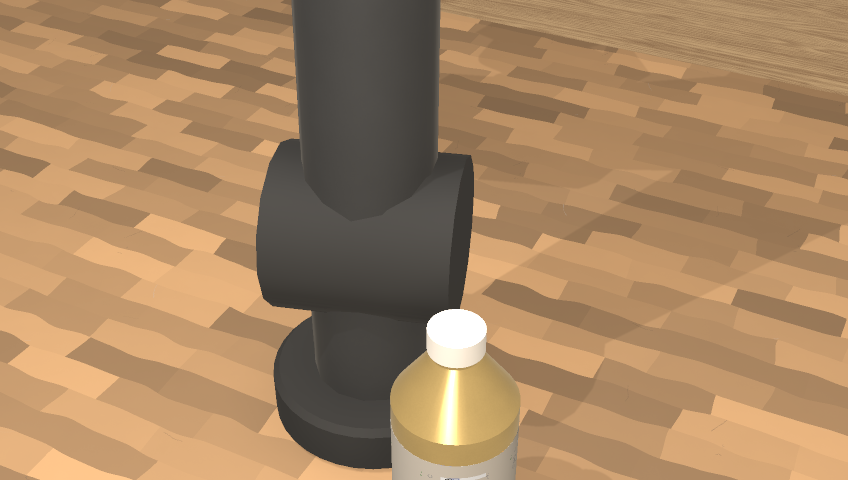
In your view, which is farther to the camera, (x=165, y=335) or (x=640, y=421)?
(x=165, y=335)

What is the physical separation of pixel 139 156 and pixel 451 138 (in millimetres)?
278

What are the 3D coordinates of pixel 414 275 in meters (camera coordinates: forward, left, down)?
(0.597, 0.005, 0.019)

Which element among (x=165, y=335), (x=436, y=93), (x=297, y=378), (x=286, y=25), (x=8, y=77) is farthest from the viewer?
(x=286, y=25)

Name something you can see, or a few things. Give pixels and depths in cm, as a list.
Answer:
- bottle (454, 407): 54.6 cm

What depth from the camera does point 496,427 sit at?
55.2 centimetres

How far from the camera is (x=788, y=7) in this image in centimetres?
288.6

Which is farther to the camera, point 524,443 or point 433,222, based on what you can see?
point 524,443

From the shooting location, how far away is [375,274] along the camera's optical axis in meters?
0.601

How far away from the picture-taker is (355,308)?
0.622 metres

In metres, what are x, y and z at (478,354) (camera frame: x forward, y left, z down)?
(0.542, -0.027, 0.057)

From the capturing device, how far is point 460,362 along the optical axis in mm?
539

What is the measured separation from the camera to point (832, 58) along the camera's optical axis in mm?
2650

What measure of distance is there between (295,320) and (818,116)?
54.6 cm

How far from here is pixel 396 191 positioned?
591 mm

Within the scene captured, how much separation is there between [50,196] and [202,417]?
30.8 cm

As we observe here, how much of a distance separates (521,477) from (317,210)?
21.2 cm

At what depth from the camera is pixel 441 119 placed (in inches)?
40.19
